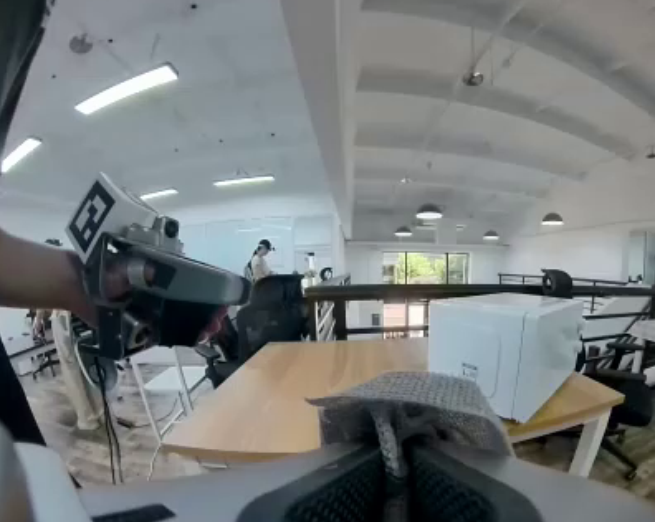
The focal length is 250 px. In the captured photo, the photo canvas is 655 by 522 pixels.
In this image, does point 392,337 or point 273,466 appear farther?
point 392,337

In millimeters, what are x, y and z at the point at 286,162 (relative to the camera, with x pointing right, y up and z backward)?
(-916, 2121, -5615)

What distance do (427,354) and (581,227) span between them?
626.5 cm

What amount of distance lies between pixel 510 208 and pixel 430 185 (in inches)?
101.02

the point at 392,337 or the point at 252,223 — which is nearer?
the point at 392,337

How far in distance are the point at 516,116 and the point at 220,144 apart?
527.3 centimetres

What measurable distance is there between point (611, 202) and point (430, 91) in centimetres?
436.8

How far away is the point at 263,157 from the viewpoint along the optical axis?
549.0cm

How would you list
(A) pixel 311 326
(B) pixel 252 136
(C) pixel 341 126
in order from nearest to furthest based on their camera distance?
1. (A) pixel 311 326
2. (C) pixel 341 126
3. (B) pixel 252 136

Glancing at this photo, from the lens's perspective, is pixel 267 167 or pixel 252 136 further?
pixel 267 167

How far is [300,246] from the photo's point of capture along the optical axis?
640.8 centimetres

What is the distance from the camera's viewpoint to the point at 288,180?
234.70 inches

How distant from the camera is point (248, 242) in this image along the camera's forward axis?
6.35 meters

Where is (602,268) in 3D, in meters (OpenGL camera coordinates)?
(5.825, 0.192, -3.409)

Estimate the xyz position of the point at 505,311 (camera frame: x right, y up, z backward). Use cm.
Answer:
(35.5, -9.1, -41.4)

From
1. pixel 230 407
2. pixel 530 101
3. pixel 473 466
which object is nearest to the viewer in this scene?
pixel 473 466

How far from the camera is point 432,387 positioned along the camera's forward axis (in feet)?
0.28

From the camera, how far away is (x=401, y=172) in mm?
5609

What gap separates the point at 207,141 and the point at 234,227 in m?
2.12

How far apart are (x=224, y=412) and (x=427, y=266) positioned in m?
6.47

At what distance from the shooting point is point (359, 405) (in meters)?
0.09

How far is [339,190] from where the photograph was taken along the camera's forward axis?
371.6 centimetres

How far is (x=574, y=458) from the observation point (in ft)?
1.20
